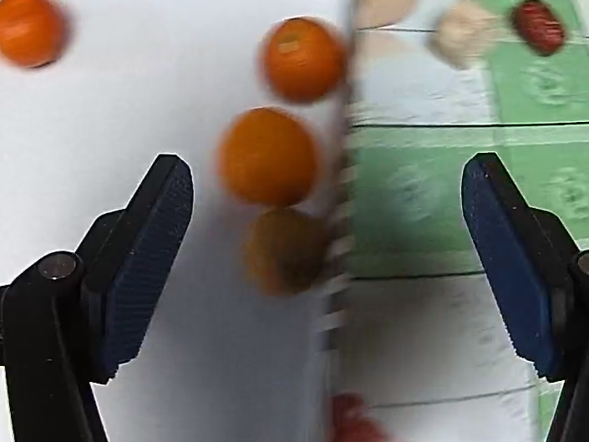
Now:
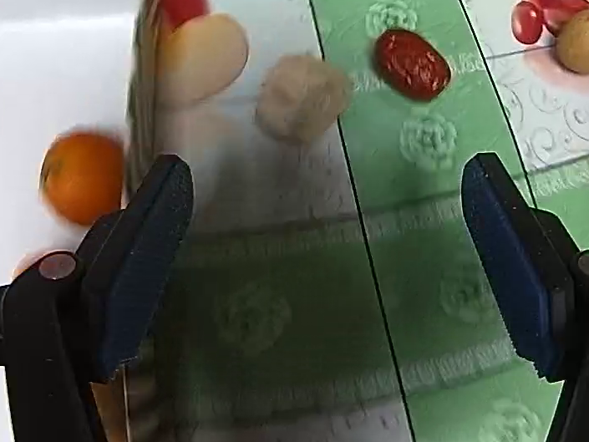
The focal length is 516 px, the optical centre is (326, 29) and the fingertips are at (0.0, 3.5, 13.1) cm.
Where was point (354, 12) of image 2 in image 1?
out of view
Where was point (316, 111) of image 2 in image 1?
[472, 47]
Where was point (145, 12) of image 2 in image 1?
out of view
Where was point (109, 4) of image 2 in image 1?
out of view
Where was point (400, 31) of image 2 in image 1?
[537, 2]
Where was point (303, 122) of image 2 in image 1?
[463, 52]
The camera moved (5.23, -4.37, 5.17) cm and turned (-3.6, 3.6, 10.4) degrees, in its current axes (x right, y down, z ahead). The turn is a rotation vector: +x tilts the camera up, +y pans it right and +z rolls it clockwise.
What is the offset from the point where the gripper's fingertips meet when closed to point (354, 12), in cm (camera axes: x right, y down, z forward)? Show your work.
Same point in image 1: out of view, so can't triangulate
Depth by eye ≈ 19.7 cm
Right of the camera = (x - centre x) · depth / focal length = (354 - 326) · 19.7 / 516 = 1.1 cm
Down from the camera = (y - centre y) · depth / focal length = (12 - 29) · 19.7 / 516 = -0.6 cm
From the fingertips = (right, down, depth) - fingertips = (1.1, -0.6, 19.7) - (0.0, 3.5, 13.1) = (1.1, -4.1, 6.6) cm
Between the fingers? no
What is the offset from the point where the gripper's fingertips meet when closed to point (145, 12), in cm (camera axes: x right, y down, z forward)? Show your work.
Same point in image 1: out of view, so can't triangulate
Depth by eye ≈ 15.8 cm
Right of the camera ≈ -5.8 cm
Down from the camera ≈ -0.5 cm
From the fingertips = (right, down, depth) - fingertips = (-5.8, -0.5, 15.8) - (0.0, 3.5, 13.1) = (-5.8, -4.0, 2.7) cm
Between the fingers? no
